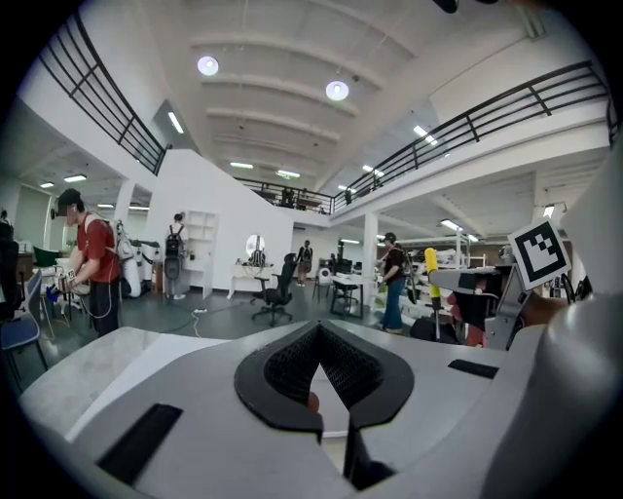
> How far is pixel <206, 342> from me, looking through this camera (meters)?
It's about 0.438 m away.
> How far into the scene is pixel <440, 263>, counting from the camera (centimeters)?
176.9 cm, roughly.
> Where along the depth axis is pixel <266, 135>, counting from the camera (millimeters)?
It's roughly 4561 mm from the lens.
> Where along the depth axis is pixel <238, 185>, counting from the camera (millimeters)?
Its depth is about 2985 mm.
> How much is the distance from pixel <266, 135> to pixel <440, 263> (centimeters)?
It's about 640.9 cm.
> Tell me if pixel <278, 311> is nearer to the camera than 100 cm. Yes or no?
no
